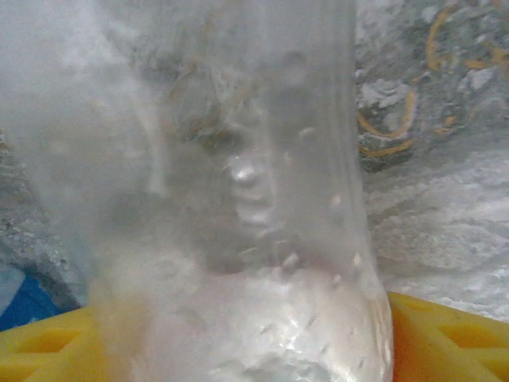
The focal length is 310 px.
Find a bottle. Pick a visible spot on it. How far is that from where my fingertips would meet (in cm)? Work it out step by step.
Where the fingertips would meet: at (259, 309), depth ~ 9.3 cm
Bottle: at (212, 204), depth ~ 9.1 cm
Forward = object depth - fingertip depth = 9.1 - 9.3 = -0.2 cm
Right of the fingertips ~ -1.4 cm
Down from the fingertips ~ -3.1 cm
Straight-line distance = sqrt(forward**2 + right**2 + down**2) = sqrt((-0.2)**2 + (-1.4)**2 + (-3.1)**2) = 3.4 cm
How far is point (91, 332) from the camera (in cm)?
6.8
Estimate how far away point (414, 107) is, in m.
0.080
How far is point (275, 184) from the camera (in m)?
0.088
